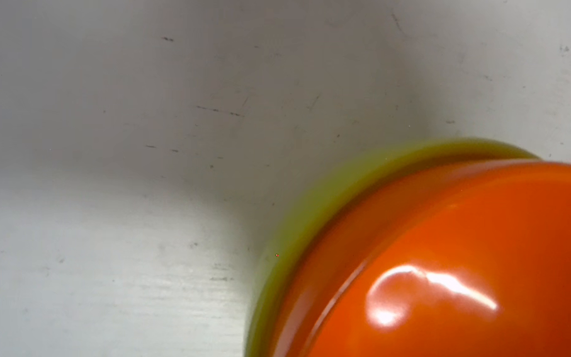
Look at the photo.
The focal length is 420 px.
**Between the spot at pixel (253, 17) and the spot at pixel (26, 311), what's the distance?
A: 19.7 in
B: 7.6 in
C: 12.3 in
D: 4.8 in**
D

**The spot at pixel (26, 311) is how far from the camera?
A: 3.1 in
B: 5.7 in**
B

**How do the spot at pixel (474, 11) and the spot at pixel (34, 1) compare, which is closer to the camera?
A: the spot at pixel (34, 1)
B: the spot at pixel (474, 11)**
A

**I need to know if the spot at pixel (371, 338) is closer than 14 in to the camera.
A: No
B: Yes**
B

**From where this photo was taken, how far away is the spot at pixel (534, 333)?
A: 1.1 in
B: 5.2 in
C: 1.9 in
D: 3.1 in**
B

**Judge whether the spot at pixel (253, 17) lies more than 12 in away from the camera.
A: Yes
B: No**
B

